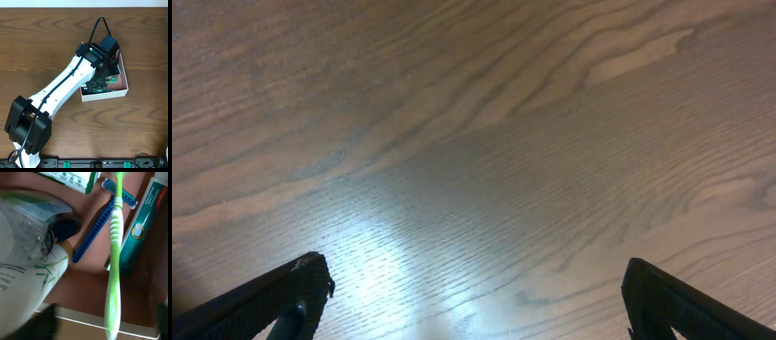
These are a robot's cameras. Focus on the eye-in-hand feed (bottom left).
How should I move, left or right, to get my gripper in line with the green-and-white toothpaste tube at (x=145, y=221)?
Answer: Right.
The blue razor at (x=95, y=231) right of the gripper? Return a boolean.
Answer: False
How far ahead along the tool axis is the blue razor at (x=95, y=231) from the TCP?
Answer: 11.7 centimeters.
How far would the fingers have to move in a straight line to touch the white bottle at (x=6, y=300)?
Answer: 6.6 centimeters.
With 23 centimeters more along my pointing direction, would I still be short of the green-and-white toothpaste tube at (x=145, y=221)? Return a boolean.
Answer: False
